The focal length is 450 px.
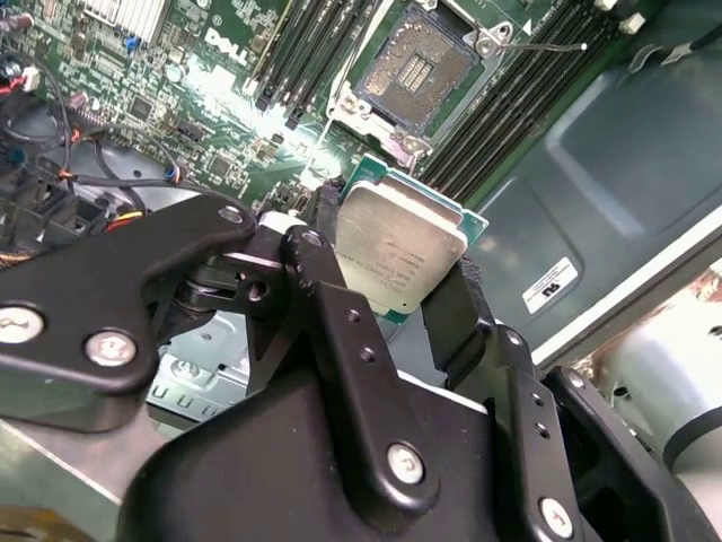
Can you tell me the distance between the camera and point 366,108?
0.275 metres

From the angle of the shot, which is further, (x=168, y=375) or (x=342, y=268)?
(x=168, y=375)

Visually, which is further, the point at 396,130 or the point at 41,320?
the point at 396,130

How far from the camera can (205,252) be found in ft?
0.310

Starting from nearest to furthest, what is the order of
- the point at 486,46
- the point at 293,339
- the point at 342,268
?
1. the point at 293,339
2. the point at 342,268
3. the point at 486,46

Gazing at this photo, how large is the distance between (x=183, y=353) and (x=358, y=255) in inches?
7.60

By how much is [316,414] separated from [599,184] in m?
0.211

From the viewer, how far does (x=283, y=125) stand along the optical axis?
28.5cm

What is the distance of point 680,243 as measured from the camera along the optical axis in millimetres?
159

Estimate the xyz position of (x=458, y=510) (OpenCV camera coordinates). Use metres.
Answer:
(0.016, 0.038, 0.069)

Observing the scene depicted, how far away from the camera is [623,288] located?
171 mm

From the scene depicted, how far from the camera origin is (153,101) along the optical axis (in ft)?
0.912

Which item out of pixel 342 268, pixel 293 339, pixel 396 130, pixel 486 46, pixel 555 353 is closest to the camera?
pixel 293 339

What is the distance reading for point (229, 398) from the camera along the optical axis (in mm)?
315

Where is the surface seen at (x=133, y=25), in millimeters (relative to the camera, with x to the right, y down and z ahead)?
(-126, -136, 248)

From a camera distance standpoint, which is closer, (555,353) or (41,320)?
(41,320)

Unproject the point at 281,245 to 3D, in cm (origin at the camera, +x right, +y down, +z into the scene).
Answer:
(-2.0, -0.6, 11.5)

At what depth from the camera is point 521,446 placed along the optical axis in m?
0.080

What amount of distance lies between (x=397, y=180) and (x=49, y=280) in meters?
0.101

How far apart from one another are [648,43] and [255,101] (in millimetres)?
225

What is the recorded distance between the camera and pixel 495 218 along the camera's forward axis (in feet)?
0.961

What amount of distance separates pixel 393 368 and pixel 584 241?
0.559ft

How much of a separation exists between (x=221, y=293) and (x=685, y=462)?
386mm
